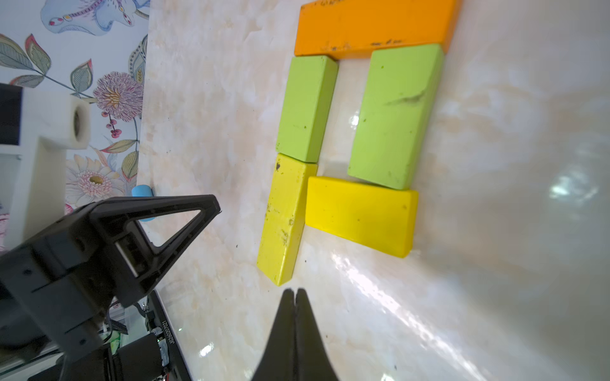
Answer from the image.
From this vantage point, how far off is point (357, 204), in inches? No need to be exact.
5 inches.
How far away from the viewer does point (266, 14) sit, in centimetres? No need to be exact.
18 centimetres.
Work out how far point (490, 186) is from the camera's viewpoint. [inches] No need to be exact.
4 inches.
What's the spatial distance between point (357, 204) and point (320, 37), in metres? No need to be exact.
0.10 metres.
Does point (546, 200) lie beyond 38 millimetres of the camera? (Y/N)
Y.
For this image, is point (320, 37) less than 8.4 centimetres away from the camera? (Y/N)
N.
